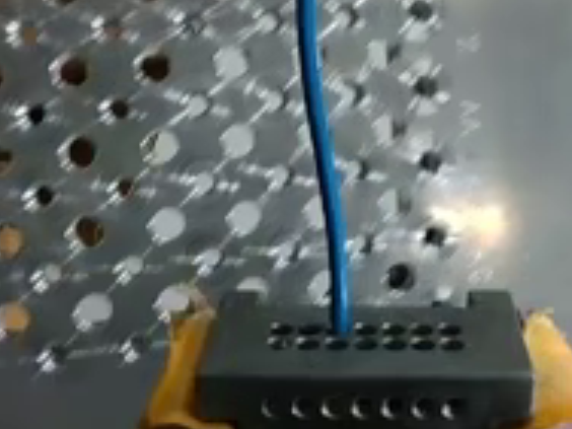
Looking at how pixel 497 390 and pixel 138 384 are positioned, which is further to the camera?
pixel 138 384

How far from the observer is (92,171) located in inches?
9.23

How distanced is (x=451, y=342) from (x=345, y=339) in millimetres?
13

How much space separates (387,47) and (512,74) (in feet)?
0.116

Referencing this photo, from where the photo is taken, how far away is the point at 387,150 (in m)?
0.243

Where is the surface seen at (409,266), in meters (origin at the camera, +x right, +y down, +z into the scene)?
(0.033, 0.014, 0.245)

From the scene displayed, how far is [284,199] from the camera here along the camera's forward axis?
0.787ft

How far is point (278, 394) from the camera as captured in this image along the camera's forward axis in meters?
0.108

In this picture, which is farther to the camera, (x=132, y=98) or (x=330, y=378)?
(x=132, y=98)

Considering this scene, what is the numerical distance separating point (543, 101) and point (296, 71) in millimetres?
68

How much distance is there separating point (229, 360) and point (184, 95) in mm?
135

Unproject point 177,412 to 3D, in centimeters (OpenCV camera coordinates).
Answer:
(-1.3, 2.4, 11.0)

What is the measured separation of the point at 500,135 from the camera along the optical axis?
0.246m

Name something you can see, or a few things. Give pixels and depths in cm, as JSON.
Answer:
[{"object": "black connector", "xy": [363, 363], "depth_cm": 11.0}]

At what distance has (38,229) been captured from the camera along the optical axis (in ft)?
0.767

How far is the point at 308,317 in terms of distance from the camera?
12.1 centimetres

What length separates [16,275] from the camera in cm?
23.4

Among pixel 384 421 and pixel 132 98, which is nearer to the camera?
pixel 384 421
